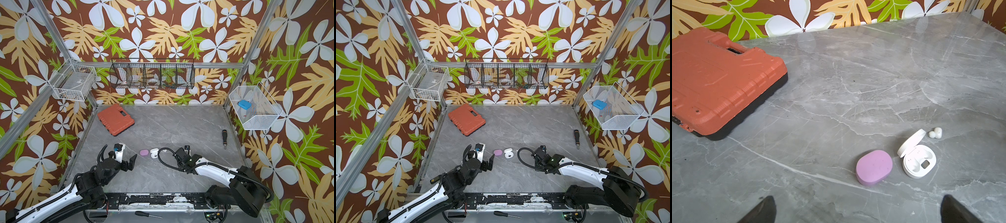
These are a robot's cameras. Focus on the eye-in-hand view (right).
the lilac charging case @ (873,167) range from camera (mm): 251
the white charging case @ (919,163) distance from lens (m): 0.267
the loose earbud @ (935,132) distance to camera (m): 0.313
